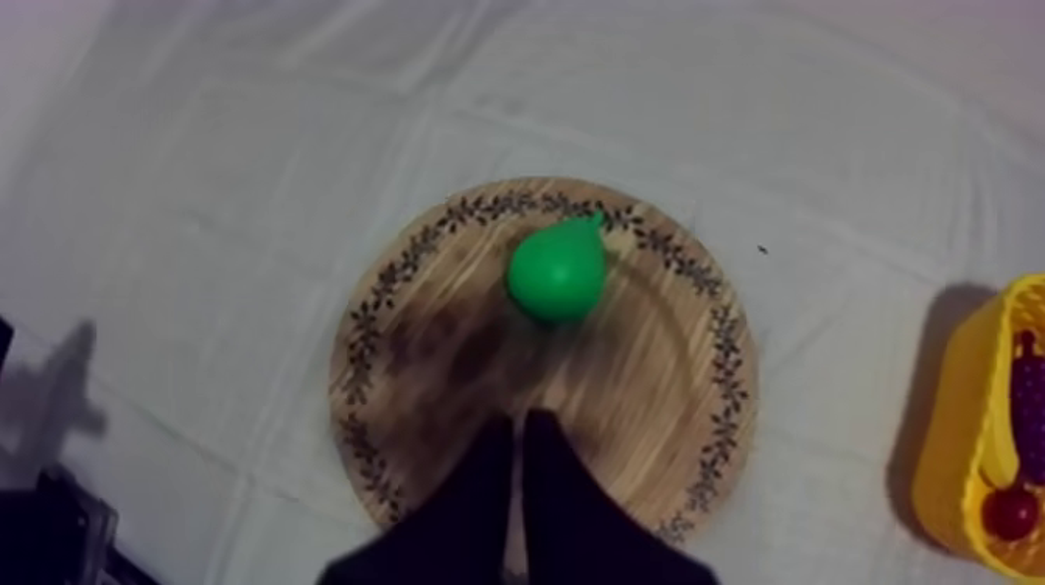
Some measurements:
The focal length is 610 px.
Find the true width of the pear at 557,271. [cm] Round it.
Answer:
Looks like 7 cm.
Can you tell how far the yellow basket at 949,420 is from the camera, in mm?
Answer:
Roughly 360 mm.
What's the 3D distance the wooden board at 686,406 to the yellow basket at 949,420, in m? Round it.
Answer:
About 0.20 m.
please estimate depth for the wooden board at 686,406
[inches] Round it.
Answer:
Maybe 16 in.
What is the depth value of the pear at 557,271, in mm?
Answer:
Its depth is about 383 mm.
